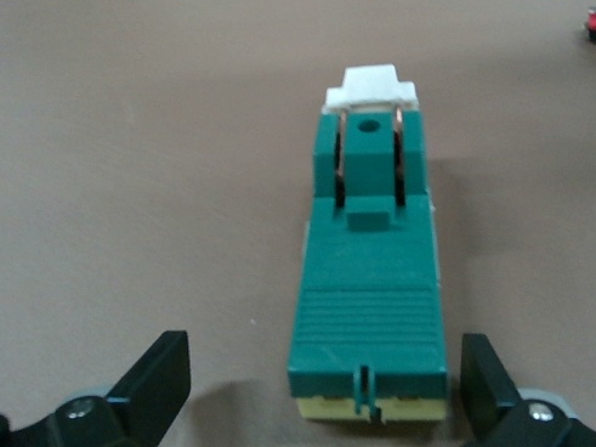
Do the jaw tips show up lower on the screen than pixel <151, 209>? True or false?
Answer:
True.
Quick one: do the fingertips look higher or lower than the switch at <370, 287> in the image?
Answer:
The fingertips are lower in the image.
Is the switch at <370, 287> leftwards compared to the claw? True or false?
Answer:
false
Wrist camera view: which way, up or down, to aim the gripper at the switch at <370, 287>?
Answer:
Head up to aim at the switch at <370, 287>.
